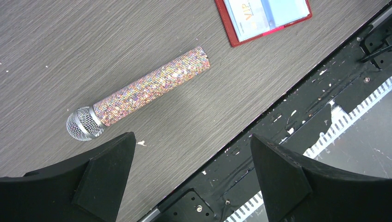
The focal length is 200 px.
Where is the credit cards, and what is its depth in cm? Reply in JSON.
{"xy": [249, 14], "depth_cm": 33.5}
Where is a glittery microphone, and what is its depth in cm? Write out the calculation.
Position in the image: (152, 88)
Endpoints: (68, 133), (208, 59)
Apparent size = √((208 − 68)² + (133 − 59)²) = 158 px
Actual size ≈ 22.7 cm
Depth = focal length × actual size ÷ apparent size = 200 × 22.7 ÷ 158 = 28.7 cm
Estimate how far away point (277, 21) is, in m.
0.342
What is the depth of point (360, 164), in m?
0.392
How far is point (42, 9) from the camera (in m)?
0.301
